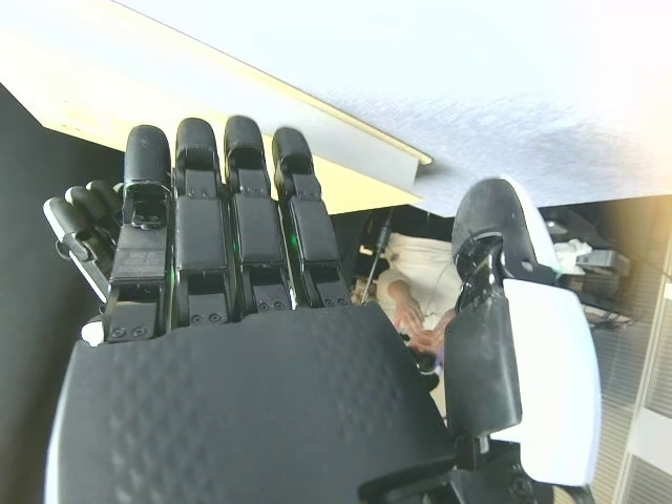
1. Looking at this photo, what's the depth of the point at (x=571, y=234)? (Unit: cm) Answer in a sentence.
From where the picture was taken, the point at (x=571, y=234) is about 89.2 centimetres away.
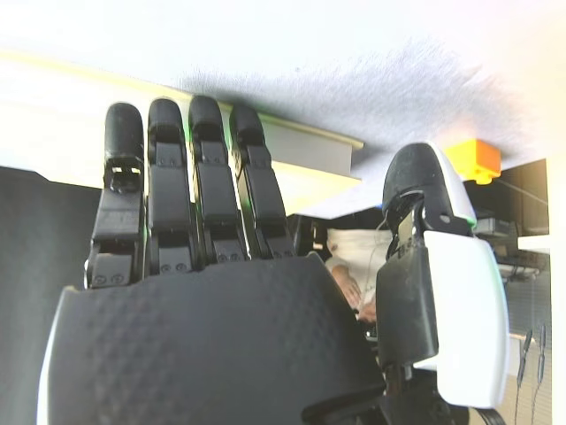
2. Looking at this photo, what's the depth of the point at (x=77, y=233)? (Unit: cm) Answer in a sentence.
From where the picture was taken, the point at (x=77, y=233) is about 48.9 centimetres away.
